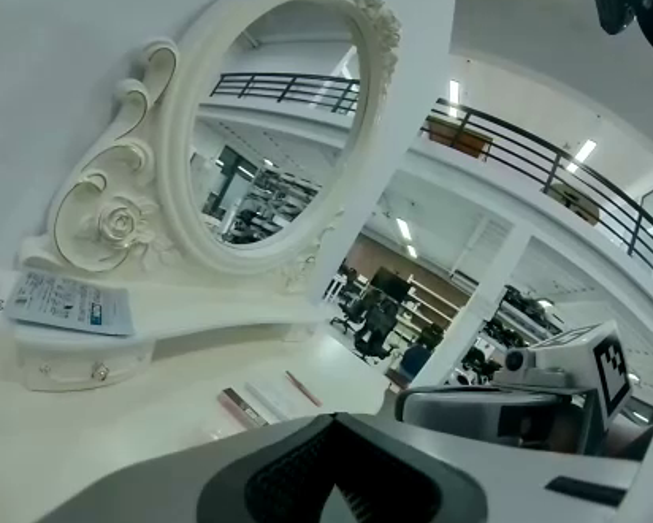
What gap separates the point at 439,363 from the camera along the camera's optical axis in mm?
2331

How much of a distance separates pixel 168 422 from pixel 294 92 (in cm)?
526.6

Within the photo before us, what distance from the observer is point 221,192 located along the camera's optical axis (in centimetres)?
455.7

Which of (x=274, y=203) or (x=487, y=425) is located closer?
(x=487, y=425)

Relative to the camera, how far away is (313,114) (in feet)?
12.382

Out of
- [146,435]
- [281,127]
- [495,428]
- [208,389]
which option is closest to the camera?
[495,428]

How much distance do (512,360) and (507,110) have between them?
3.717m

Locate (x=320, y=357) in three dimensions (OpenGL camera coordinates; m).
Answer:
(-0.017, -0.284, -0.671)

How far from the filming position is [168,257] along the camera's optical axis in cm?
37.1

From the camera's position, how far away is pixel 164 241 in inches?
13.86

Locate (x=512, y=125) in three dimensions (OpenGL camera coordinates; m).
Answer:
(2.298, 1.790, -2.444)

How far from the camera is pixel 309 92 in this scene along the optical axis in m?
4.103

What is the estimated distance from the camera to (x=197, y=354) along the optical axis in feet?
1.295

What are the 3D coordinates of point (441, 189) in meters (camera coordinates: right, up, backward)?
(1.377, 0.903, -2.753)

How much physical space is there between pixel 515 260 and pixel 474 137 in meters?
1.703

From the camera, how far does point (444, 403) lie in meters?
0.110

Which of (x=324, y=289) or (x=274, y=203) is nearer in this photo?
(x=324, y=289)

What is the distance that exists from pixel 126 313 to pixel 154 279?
117 mm

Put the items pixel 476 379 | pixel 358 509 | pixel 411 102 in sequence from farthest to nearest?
pixel 476 379 → pixel 411 102 → pixel 358 509

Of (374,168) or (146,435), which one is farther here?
(374,168)

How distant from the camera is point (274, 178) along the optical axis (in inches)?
170.35

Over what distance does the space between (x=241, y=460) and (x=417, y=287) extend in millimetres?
4810

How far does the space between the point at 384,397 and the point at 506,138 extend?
346.7 cm
